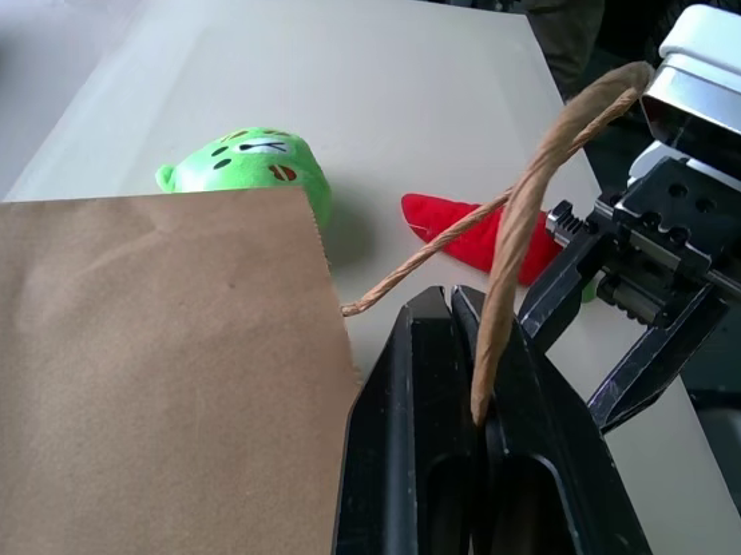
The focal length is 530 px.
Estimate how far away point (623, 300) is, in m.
0.173
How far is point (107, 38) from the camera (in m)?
0.411
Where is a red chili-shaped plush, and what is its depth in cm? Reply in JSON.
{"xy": [428, 215], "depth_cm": 30.5}
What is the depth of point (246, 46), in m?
0.437
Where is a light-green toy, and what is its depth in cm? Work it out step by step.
Location: (256, 157)
Opposite edges: (191, 154), (328, 185)
Span in pixels = sqrt((328 - 191)^2 + (185 - 154)^2) = 140 px
Actual span: about 7.2 cm
Distance = focal length * actual span / span in pixels = 530 * 7.2 / 140 = 27.3 cm
